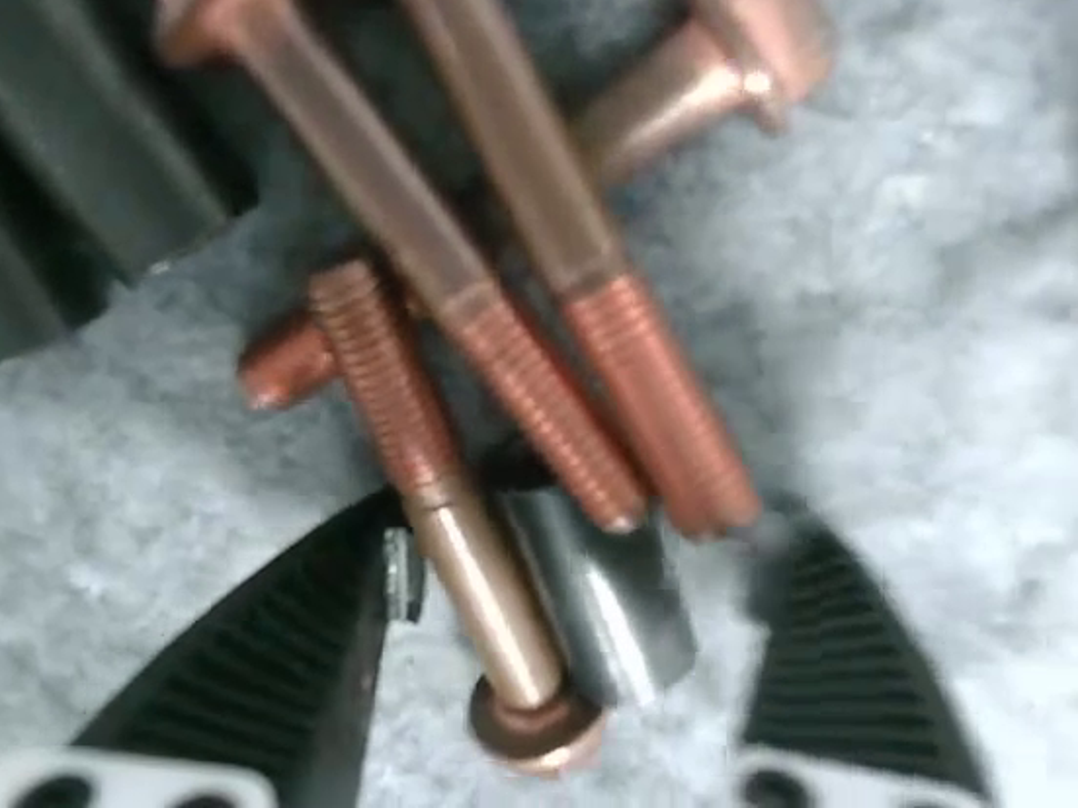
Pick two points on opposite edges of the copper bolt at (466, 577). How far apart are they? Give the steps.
Physical size ≈ 6.7 cm
Opposite edges: (318, 278), (560, 768)
Apparent size = √((560 − 318)² + (768 − 278)²) = 547 px
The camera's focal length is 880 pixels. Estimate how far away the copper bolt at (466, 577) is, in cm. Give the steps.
Distance = focal length × physical size ÷ apparent size = 880 × 6.7 ÷ 547 = 10.8 cm
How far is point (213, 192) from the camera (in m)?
0.09
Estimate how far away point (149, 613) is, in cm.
12.2
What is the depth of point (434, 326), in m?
0.11
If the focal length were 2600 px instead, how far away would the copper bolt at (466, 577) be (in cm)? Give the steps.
Distance = focal length × physical size ÷ apparent size = 2600 × 6.7 ÷ 547 = 31.8 cm
